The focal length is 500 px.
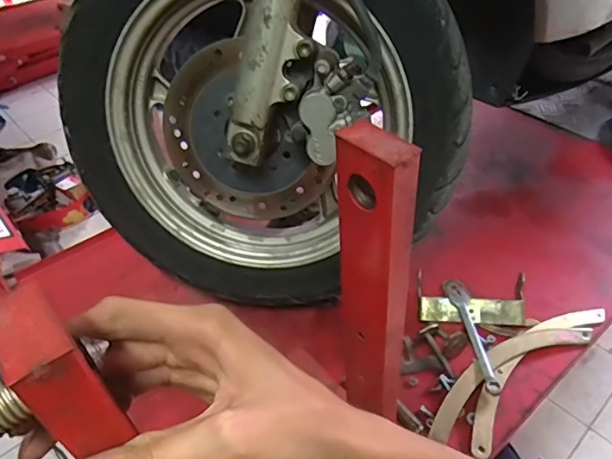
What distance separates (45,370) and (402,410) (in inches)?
16.91

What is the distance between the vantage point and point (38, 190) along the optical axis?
1673 millimetres

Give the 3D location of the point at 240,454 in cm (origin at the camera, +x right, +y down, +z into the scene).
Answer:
(-2.5, 8.6, 19.3)

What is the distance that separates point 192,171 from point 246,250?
12.2cm

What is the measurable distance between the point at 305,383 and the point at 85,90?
452mm

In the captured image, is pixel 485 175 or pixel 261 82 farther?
pixel 485 175

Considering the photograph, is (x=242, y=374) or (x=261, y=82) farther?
(x=261, y=82)

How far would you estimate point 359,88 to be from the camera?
0.446 metres

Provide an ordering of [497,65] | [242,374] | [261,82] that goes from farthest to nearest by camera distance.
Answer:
[497,65]
[261,82]
[242,374]

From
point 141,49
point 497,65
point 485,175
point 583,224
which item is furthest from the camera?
point 485,175

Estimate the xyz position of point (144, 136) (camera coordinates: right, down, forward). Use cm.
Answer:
(-18.7, -10.8, 59.0)

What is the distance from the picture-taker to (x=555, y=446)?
933 millimetres

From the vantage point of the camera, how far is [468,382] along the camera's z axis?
52.8 centimetres

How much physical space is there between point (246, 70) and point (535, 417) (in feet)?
3.196

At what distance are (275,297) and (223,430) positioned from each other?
427mm

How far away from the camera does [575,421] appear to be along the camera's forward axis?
0.998 meters

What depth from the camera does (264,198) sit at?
54.4 centimetres

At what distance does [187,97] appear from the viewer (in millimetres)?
516

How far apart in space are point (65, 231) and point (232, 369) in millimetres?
1536

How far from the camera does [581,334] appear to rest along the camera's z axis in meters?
0.576

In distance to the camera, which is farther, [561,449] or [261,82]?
[561,449]

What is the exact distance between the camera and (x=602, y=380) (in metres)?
1.067

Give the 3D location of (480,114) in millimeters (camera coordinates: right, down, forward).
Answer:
(327, -216, 916)
